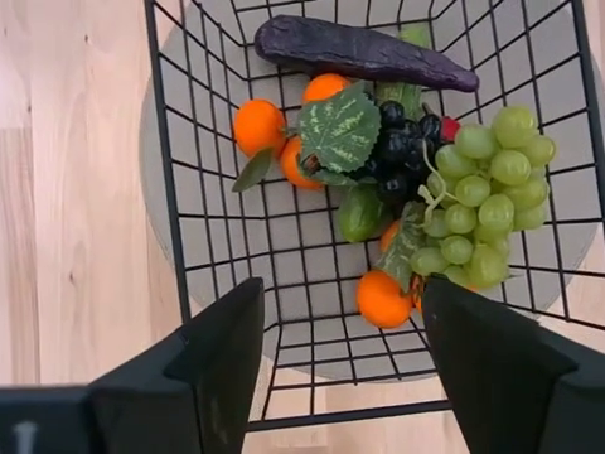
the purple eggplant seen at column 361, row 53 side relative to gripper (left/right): right
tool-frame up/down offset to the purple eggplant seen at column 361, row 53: up by 70 millimeters
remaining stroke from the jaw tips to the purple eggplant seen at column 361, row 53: 217 millimeters
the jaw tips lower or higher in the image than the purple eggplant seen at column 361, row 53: lower
